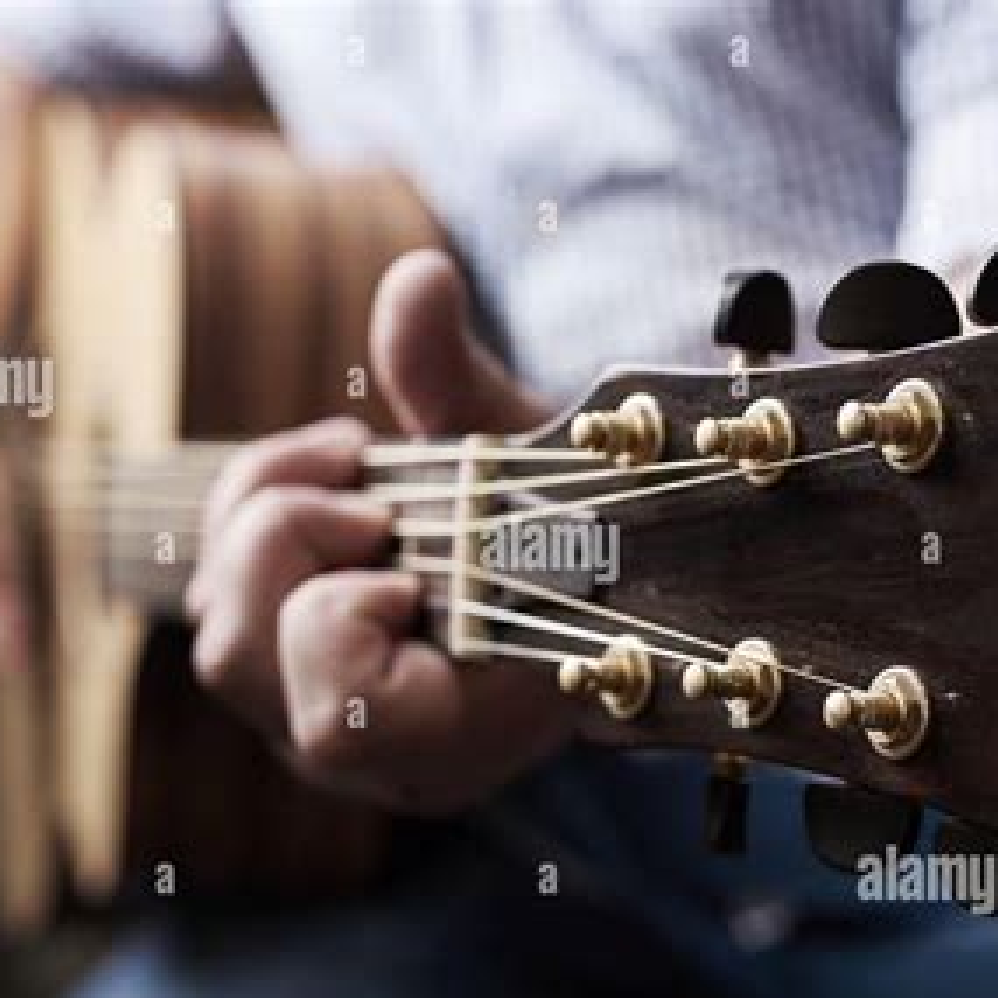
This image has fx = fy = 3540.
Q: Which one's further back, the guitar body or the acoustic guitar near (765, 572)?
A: guitar body
